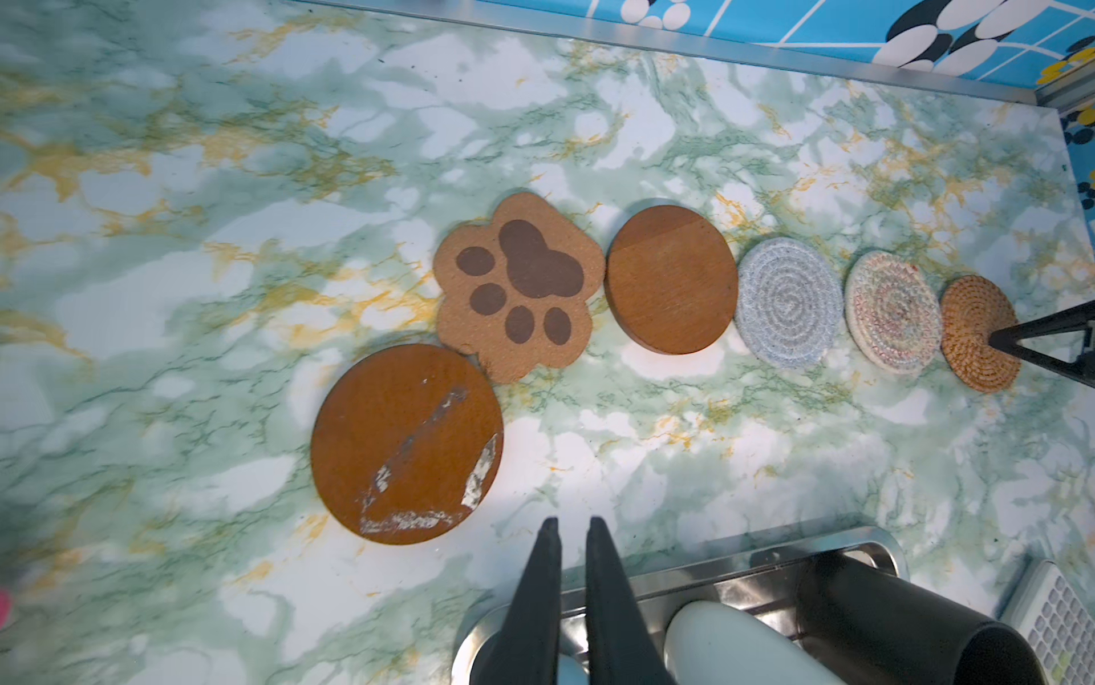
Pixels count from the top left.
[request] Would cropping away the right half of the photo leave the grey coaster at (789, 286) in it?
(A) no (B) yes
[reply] (A)
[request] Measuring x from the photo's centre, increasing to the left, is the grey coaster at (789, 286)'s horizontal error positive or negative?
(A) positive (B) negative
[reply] (B)
